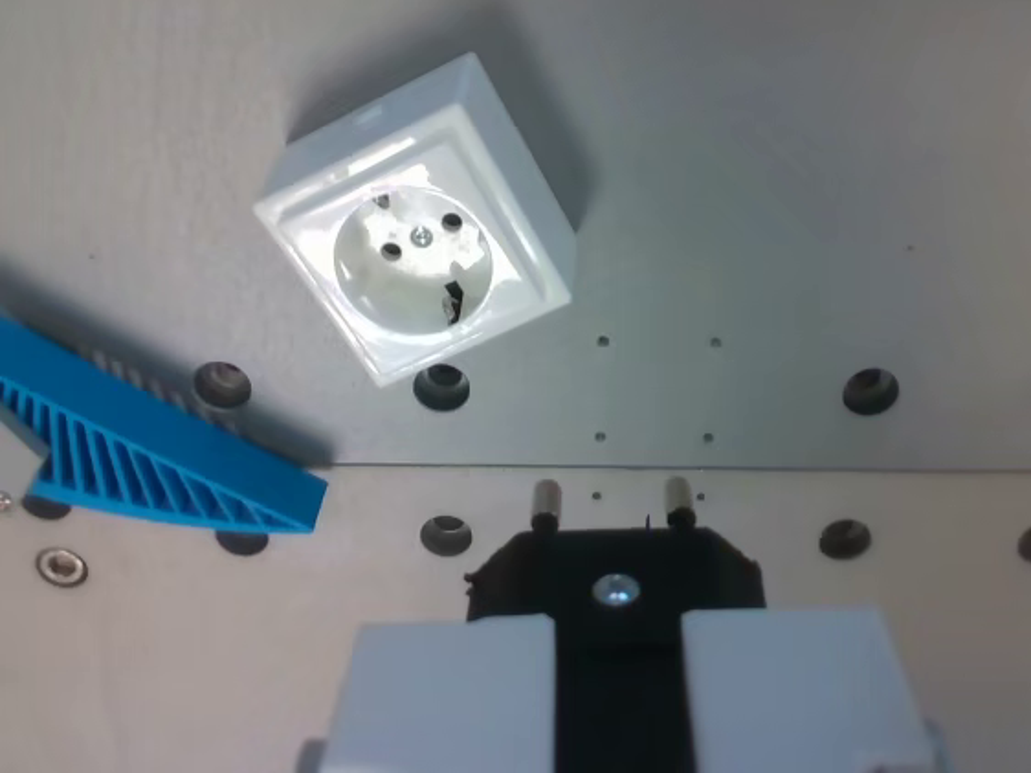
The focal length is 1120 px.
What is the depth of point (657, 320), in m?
0.350
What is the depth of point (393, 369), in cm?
30.2
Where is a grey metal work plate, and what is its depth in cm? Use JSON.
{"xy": [846, 131], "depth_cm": 32.0}
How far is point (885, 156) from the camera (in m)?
0.324
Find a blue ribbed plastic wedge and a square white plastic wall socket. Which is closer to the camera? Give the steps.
Blue ribbed plastic wedge: at (129, 456), depth ≈ 34.0 cm
Square white plastic wall socket: at (417, 217), depth ≈ 29.5 cm
Depths: 29.5 < 34.0
Closer to the camera: square white plastic wall socket
